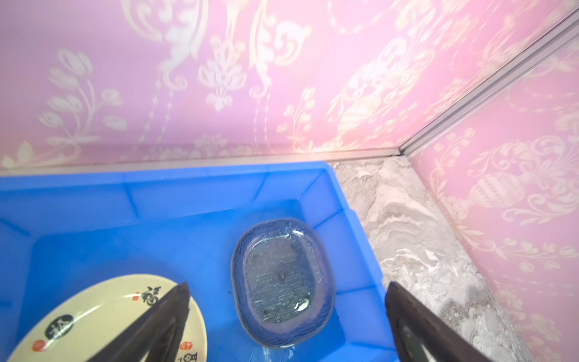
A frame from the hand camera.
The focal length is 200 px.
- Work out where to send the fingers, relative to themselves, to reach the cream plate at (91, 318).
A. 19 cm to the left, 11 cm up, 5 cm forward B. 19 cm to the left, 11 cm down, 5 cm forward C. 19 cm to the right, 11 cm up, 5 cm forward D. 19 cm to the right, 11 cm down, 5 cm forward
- B
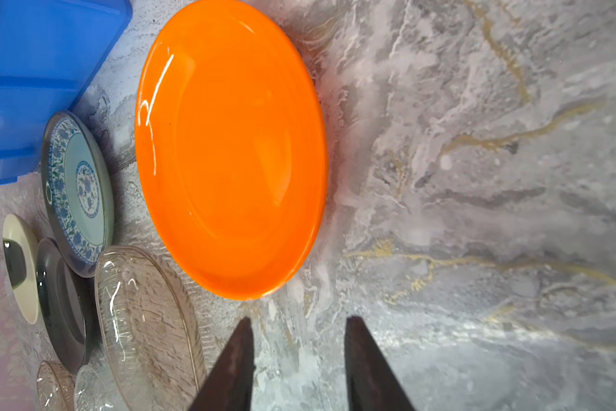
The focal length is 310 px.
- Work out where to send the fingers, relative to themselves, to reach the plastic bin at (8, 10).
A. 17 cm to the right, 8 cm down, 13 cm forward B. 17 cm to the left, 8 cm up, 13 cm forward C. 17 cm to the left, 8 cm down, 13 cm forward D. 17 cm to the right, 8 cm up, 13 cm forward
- B
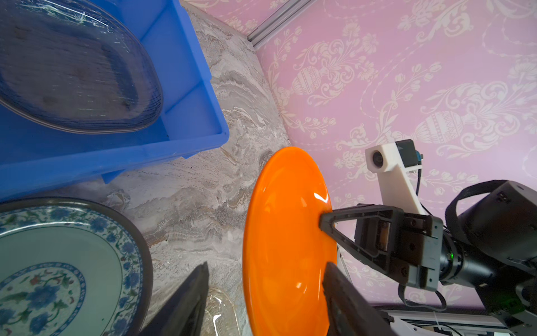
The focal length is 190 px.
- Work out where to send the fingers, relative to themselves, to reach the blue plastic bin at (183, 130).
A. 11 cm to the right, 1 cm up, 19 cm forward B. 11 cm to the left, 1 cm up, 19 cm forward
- B
